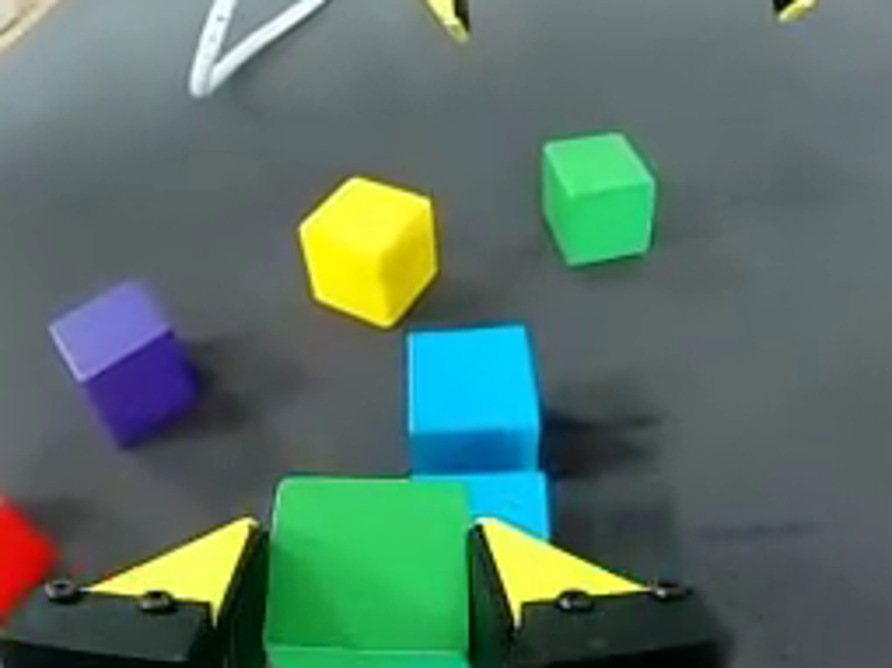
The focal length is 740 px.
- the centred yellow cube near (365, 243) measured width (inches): 1.7
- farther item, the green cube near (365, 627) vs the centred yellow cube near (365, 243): centred yellow cube
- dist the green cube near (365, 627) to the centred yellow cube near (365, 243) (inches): 5.4
